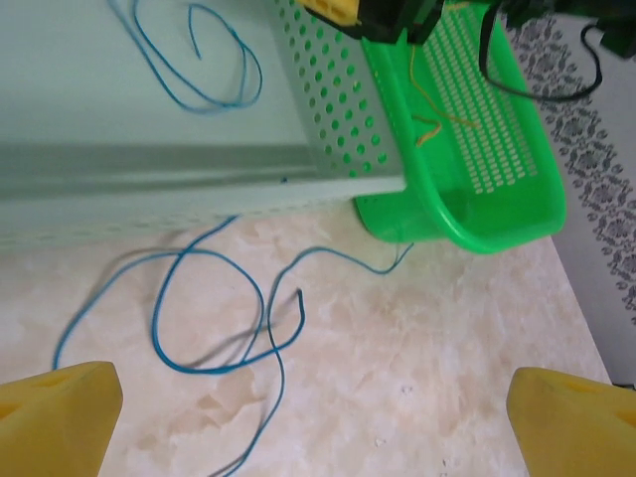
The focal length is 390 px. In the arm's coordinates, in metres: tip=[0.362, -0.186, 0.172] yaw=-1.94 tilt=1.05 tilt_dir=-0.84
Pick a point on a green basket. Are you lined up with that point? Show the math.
Green basket: pixel (484, 186)
Going straight down, the gripper lands at: (134, 402)
Gap right in the image ≈ 0.343 m
Gap up in the image ≈ 0.247 m
Image right, in the arm's axes = (cos(yaw), sin(yaw)) = (cos(-1.94), sin(-1.94)) = (-0.361, -0.933)
Image up, in the arm's axes = (-sin(yaw), cos(yaw)) = (0.933, -0.361)
Move = gap right × image right + gap up × image up = 0.343 × (-0.361, -0.933) + 0.247 × (0.933, -0.361) = (0.107, -0.409) m
New position = tip + move = (0.362, -0.186) + (0.107, -0.409) = (0.469, -0.595) m
Length of the move = √(0.107² + (-0.409)²) = 0.423 m
Lined up (within 0.02 m)? 0.423 ≥ 0.02, so no
